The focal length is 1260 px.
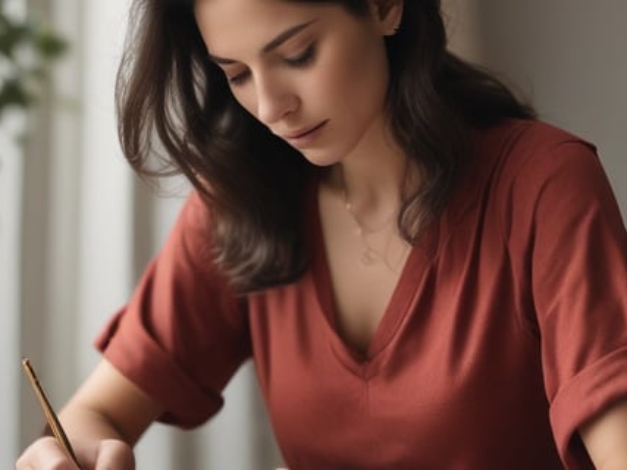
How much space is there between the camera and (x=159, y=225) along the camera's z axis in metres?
1.94

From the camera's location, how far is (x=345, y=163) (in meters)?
1.47

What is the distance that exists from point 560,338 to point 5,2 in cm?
109

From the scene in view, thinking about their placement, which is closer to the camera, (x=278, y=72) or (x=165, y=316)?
(x=278, y=72)

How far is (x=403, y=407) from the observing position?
52.3 inches

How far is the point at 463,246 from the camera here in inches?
52.6

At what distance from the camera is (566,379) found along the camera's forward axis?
116 cm

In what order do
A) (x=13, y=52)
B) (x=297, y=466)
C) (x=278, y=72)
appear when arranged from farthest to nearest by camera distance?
(x=13, y=52) > (x=297, y=466) > (x=278, y=72)

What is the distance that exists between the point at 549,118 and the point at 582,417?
93cm

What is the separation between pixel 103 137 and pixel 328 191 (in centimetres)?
53

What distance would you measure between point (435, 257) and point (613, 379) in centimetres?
29

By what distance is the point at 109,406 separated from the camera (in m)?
1.46

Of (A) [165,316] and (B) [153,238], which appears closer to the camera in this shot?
(A) [165,316]

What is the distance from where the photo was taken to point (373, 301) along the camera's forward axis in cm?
140

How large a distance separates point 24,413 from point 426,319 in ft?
2.49

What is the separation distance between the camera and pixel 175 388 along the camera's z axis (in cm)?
150

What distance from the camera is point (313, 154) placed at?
127 centimetres

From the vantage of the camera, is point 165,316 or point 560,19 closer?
point 165,316

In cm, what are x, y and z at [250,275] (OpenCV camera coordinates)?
(-7, 5, 146)

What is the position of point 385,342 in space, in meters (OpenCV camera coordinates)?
(0.08, 0.12, 1.35)

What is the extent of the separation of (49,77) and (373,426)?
852 millimetres

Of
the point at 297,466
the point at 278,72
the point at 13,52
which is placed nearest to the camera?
the point at 278,72

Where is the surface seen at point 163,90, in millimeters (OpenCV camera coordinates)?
(-165, -160, 1389)
